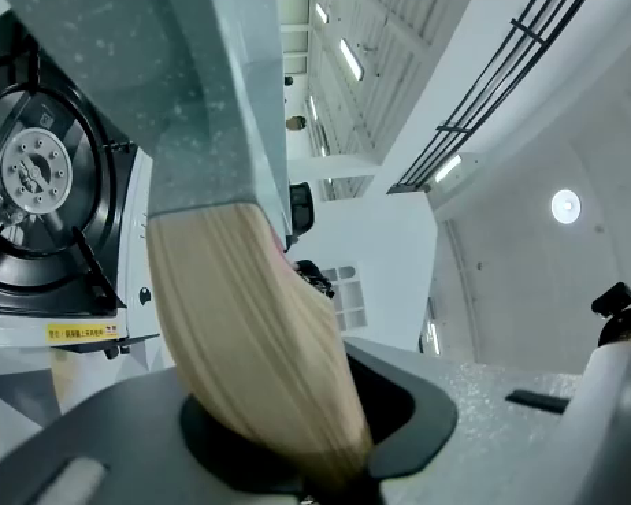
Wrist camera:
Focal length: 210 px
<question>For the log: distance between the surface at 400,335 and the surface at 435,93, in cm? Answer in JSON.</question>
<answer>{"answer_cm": 331.9}</answer>
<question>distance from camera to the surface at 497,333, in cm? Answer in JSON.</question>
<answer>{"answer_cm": 380.7}</answer>
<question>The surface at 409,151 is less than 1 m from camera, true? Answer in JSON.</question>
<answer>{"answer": false}</answer>
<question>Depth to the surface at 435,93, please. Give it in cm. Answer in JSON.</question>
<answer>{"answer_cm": 144.6}</answer>
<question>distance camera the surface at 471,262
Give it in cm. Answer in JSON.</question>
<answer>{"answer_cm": 452.4}</answer>
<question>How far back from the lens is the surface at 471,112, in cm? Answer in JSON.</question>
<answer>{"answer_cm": 187.4}</answer>
